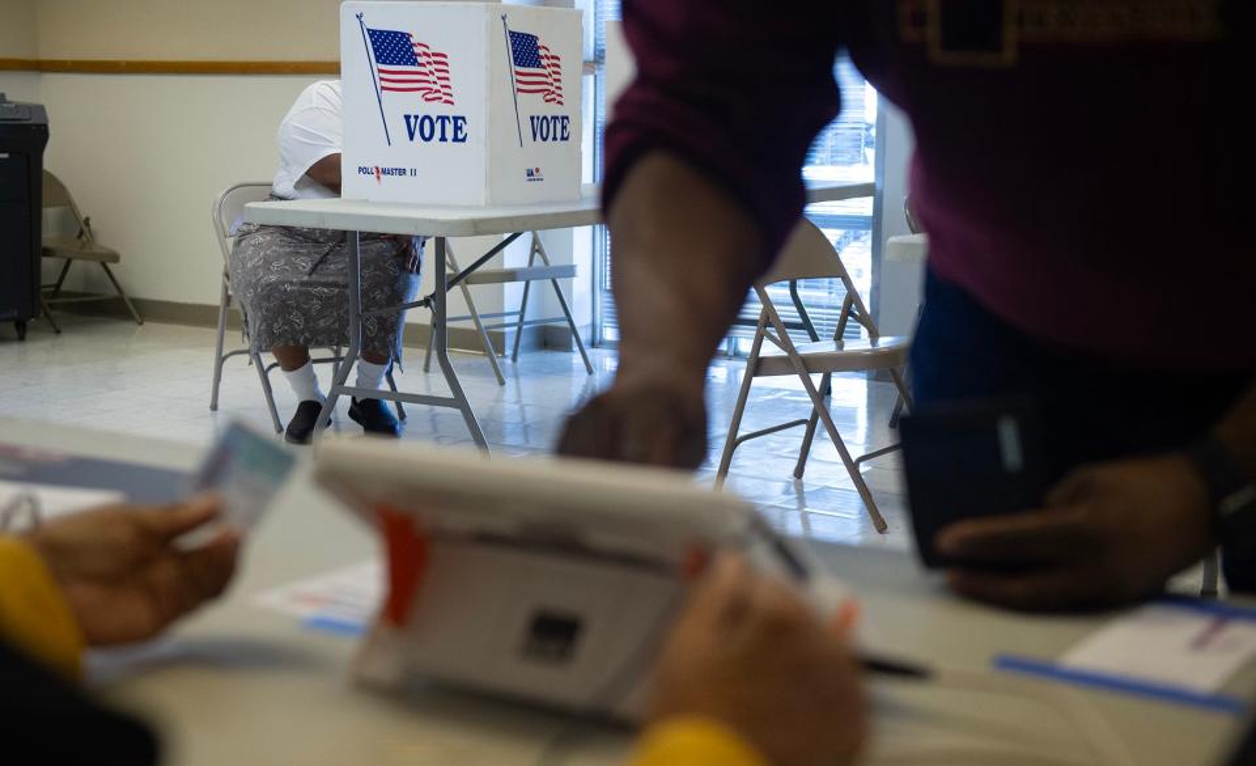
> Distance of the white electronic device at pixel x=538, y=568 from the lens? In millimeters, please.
1243 millimeters.
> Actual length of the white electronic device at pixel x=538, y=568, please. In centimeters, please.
29 centimeters.
